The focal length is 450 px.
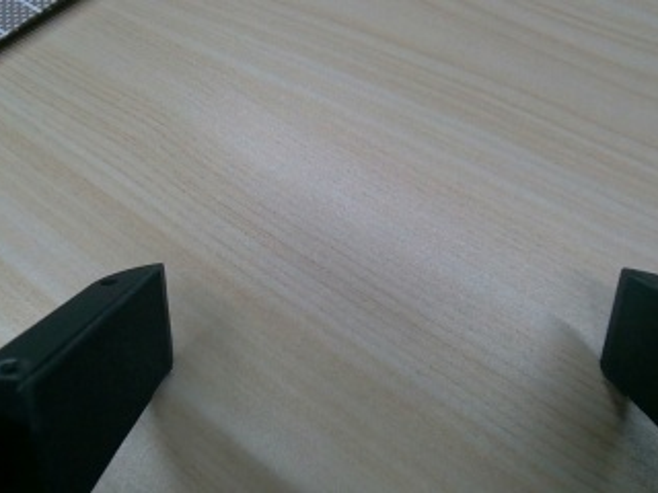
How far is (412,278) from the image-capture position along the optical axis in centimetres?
10.6

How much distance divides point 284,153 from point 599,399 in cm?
9.6

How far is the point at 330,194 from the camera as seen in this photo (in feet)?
0.385

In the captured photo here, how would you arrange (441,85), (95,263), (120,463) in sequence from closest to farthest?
(120,463) → (95,263) → (441,85)

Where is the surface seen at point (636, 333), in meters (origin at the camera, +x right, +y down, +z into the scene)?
(0.054, 0.015, 0.076)

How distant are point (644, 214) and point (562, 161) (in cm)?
2.4

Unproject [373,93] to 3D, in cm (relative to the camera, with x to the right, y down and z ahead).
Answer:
(1.3, -4.6, 13.3)

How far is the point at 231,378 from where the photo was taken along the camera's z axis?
96mm

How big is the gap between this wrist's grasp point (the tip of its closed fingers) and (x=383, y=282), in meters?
0.007

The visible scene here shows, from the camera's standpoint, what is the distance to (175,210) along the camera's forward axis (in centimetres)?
11.6

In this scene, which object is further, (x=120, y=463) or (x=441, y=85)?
(x=441, y=85)

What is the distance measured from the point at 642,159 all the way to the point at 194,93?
13.0 centimetres

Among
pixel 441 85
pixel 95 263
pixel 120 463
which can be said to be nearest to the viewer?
pixel 120 463

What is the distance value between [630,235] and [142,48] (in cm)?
15.2

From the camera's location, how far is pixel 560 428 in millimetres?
90

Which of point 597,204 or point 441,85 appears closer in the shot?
point 597,204

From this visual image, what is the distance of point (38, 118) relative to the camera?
13.1cm

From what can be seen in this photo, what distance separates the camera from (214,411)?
0.093 meters

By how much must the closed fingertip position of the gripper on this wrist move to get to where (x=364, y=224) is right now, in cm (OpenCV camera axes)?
(-0.3, -1.4, 0.1)

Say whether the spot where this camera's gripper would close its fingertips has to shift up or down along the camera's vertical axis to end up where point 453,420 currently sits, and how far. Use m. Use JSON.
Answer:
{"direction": "down", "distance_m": 0.027}

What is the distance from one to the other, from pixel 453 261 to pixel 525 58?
0.077 meters

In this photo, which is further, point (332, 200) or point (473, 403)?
point (332, 200)

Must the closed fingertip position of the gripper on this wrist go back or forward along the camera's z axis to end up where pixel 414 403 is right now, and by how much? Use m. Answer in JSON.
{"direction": "back", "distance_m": 0.019}

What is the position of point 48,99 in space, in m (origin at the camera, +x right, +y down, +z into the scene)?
(-0.084, -0.044, 0.134)

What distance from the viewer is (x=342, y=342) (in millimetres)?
99

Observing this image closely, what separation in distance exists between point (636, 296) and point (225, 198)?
0.093m

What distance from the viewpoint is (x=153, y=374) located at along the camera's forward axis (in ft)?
0.254
